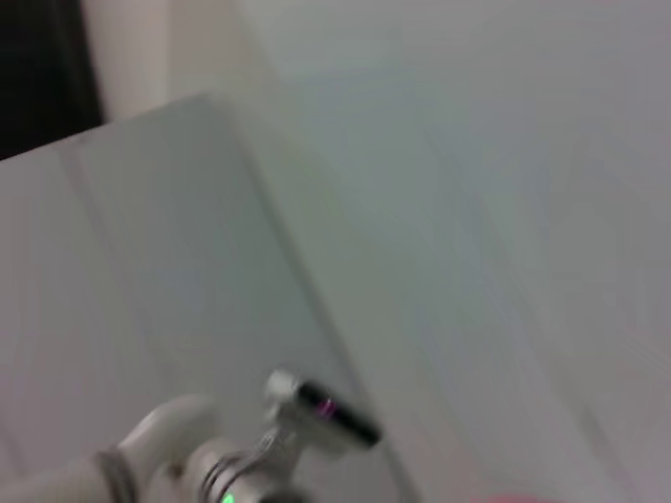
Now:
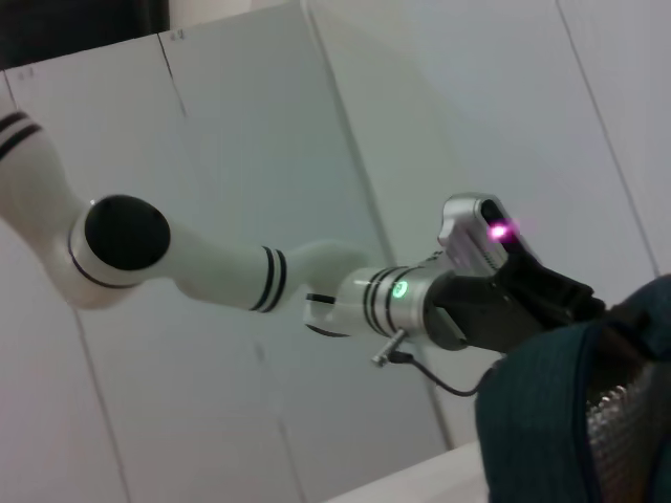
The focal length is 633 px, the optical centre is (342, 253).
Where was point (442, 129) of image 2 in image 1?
[372, 231]
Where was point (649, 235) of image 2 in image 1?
[587, 377]
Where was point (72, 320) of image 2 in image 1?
[17, 453]
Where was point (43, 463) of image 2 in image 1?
out of view
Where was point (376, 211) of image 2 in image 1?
[327, 296]
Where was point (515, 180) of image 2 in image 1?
[448, 295]
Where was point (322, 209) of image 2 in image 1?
[269, 300]
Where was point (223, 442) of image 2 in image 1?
out of view
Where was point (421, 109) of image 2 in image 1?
[350, 208]
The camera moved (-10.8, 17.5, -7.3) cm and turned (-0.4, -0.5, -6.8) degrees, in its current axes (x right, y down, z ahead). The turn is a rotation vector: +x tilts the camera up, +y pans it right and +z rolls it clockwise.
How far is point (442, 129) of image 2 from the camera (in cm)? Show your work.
Match in image 1: (372, 231)
Lens distortion: small
Without the rotation = (372, 231) rotated by (0.4, 0.5, 6.8) degrees = (380, 231)
Parallax in y = 231 − 129 = 102 px
Pixels from centre = 231 − 253 = -22 px
Depth = (focal length × move down − pixels from centre × move ahead) / parallax = (633 × 17.5 − (-22) × (-7.3)) / 102 = (11077.5 − 160.6) / 102 = 10916.9 / 102 = 107.0 cm
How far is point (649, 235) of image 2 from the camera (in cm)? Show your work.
Match in image 1: (587, 377)
Lens distortion: small
Without the rotation = (587, 377) rotated by (0.4, 0.5, 6.8) degrees = (577, 401)
Parallax in y = 401 − 235 = 166 px
Pixels from centre = 401 − 253 = 148 px
Depth = (focal length × move down − pixels from centre × move ahead) / parallax = (633 × 17.5 − 148 × (-7.3)) / 166 = (11077.5 − (-1080.4)) / 166 = 12157.9 / 166 = 73.2 cm
